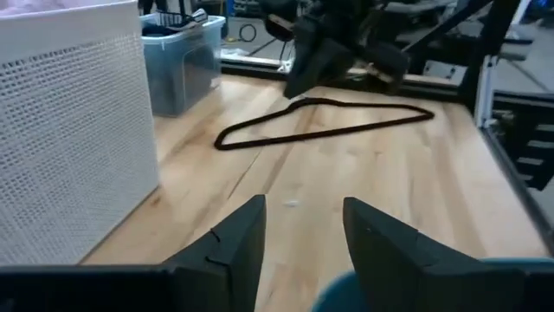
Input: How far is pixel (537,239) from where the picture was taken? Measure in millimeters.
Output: 362
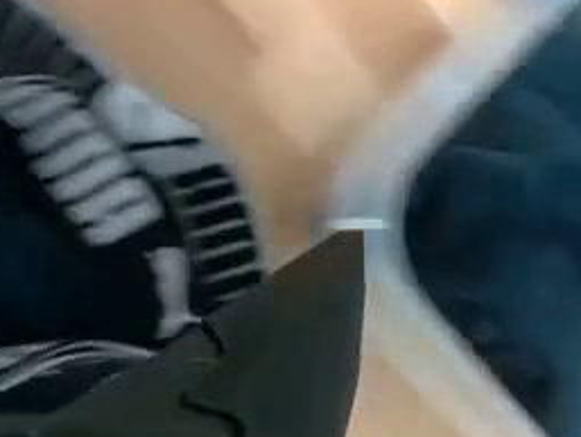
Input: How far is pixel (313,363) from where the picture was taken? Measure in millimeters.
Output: 82
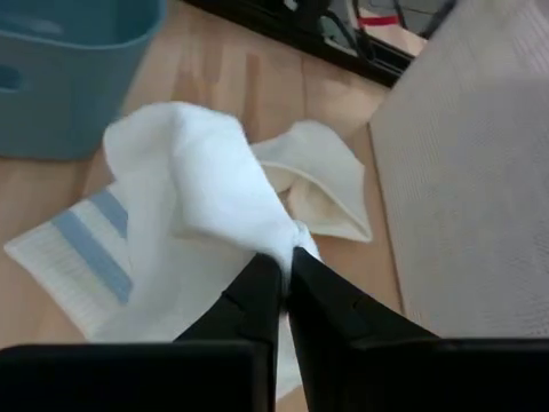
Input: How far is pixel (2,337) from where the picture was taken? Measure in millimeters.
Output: 191
